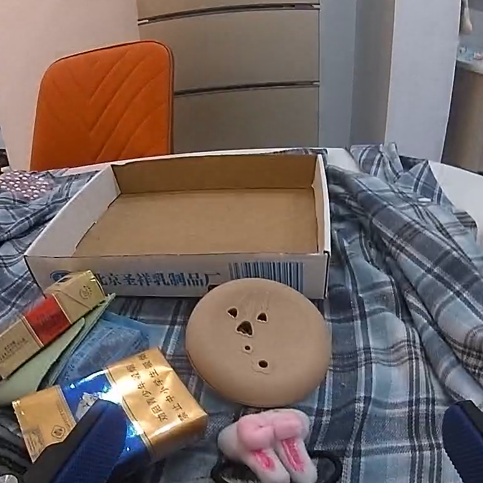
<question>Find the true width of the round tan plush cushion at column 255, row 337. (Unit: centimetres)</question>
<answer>8.1 centimetres</answer>
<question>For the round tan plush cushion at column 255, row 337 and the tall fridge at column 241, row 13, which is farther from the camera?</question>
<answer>The tall fridge</answer>
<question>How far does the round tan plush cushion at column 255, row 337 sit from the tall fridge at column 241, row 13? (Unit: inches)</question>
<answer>40.8 inches</answer>
